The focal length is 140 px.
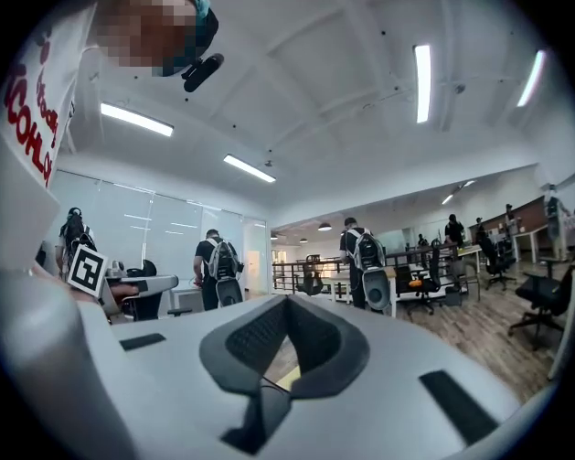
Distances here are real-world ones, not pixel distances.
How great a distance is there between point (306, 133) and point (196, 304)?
162.70 inches

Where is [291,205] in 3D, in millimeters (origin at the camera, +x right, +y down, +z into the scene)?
(107, -721, 3974)

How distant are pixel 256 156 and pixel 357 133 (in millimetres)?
2466

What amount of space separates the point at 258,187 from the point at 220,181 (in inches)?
46.32

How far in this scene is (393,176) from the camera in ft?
7.800

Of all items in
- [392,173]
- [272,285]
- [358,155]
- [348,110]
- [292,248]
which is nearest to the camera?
[348,110]

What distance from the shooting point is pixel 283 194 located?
4.201 m

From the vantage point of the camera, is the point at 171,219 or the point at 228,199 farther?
the point at 228,199

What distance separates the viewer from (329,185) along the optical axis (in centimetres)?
330.7

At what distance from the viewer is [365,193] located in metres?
2.745

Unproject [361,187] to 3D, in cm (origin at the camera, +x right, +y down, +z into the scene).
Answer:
(166.6, -96.2, 280.6)

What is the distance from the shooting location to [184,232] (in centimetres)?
240.8

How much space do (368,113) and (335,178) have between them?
1635mm

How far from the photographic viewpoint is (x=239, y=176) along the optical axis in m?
3.590

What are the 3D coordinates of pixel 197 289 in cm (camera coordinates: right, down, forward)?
(-126.5, 84.6, 167.1)

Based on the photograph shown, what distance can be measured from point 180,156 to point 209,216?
156.7cm

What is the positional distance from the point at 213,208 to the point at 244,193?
3.461 ft

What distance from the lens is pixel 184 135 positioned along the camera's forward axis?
213.7 centimetres

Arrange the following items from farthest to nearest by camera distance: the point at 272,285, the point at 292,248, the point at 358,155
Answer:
the point at 292,248 → the point at 272,285 → the point at 358,155

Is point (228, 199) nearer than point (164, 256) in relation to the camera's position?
No

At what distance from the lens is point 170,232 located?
219.5 cm

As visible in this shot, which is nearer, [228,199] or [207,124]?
[207,124]

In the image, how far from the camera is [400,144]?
7.389 ft
